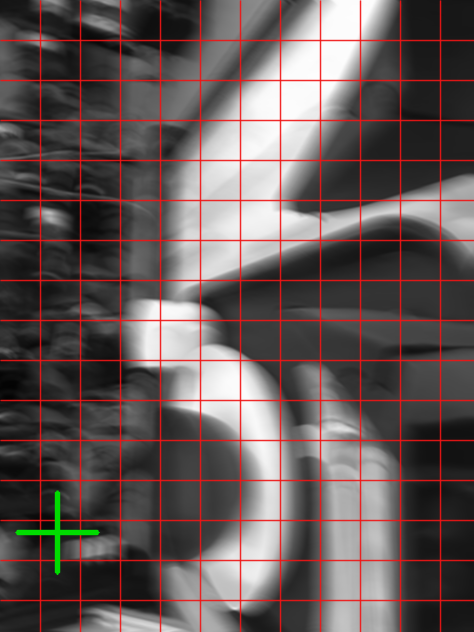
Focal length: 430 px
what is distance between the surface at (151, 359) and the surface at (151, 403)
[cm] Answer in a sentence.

That's roughly 23.3 cm.

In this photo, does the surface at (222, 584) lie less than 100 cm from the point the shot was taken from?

Yes.

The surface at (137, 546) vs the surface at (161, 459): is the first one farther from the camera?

Yes.

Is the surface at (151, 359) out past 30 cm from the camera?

Yes.

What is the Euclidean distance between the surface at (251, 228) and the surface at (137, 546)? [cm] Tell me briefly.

Roughly 61.9 cm.

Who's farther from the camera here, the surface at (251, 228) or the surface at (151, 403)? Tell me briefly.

The surface at (151, 403), by depth.

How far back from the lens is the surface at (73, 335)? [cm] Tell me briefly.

Estimated at 52.6 cm.

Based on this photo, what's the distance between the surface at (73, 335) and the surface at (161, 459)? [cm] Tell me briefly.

approx 18.3 cm

